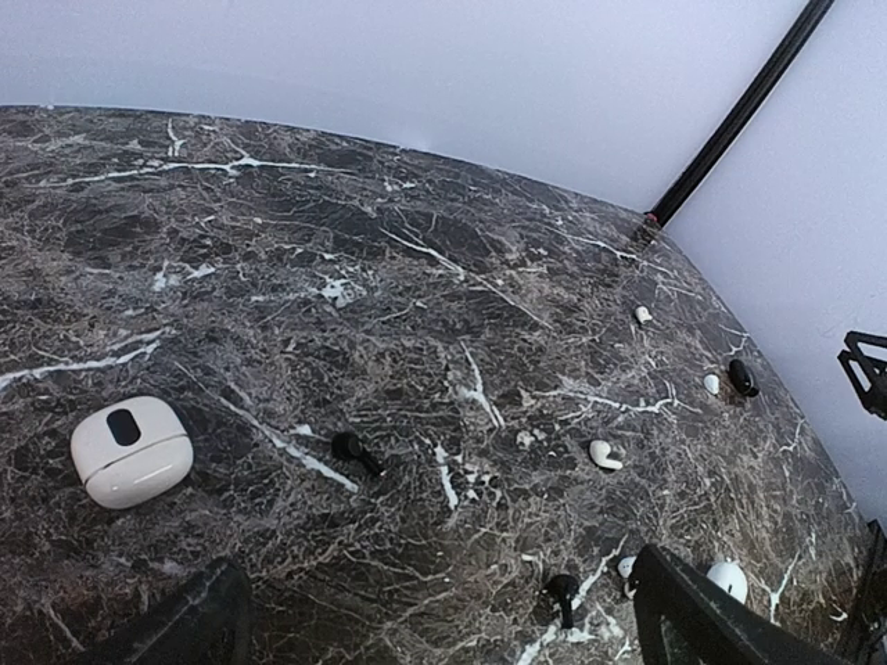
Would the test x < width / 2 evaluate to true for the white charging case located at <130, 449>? Yes.
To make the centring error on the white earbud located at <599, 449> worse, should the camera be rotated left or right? Left.
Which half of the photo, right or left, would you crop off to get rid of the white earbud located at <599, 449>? Right.
